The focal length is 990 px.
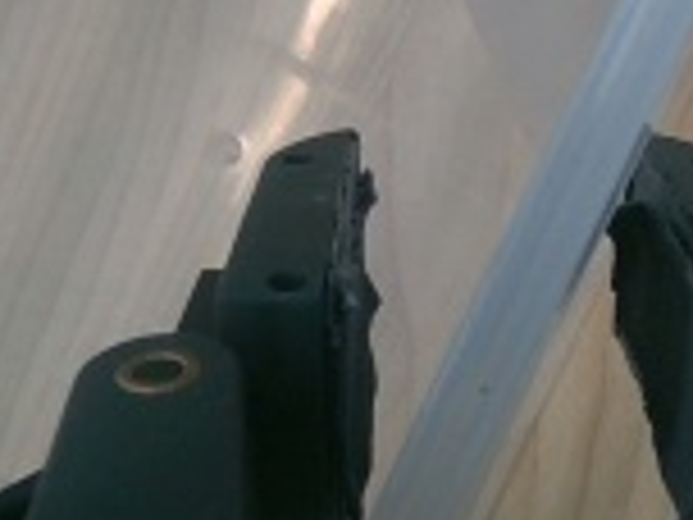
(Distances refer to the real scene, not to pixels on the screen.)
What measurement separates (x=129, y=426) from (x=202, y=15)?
0.425ft

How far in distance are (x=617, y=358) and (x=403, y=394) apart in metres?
0.04

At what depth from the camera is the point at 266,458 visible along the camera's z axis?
0.273 feet

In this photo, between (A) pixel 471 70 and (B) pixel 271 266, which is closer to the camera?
(B) pixel 271 266

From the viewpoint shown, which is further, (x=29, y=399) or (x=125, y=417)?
(x=29, y=399)

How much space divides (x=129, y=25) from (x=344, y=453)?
0.426 ft

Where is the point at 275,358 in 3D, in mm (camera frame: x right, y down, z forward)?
(-6, 8, 81)

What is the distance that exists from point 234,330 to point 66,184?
4.67 inches

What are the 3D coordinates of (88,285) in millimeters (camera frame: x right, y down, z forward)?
(-47, 4, 185)

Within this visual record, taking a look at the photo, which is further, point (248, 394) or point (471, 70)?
point (471, 70)

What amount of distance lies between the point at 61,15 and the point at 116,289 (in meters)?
0.06

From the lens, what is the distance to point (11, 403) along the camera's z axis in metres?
0.19

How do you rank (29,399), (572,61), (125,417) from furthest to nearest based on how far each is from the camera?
(29,399)
(572,61)
(125,417)

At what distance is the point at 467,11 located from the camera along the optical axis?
17.2cm

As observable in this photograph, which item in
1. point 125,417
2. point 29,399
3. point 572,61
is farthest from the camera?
point 29,399

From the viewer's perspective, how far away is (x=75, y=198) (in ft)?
0.62

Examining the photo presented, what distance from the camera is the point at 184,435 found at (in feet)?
0.23

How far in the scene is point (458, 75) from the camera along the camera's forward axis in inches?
6.74

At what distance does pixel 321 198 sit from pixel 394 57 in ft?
0.28

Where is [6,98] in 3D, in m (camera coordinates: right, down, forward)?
(-0.065, -0.032, 0.196)

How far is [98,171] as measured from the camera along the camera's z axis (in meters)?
0.19

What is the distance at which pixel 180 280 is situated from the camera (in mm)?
181

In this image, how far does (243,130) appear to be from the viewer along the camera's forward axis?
0.18m
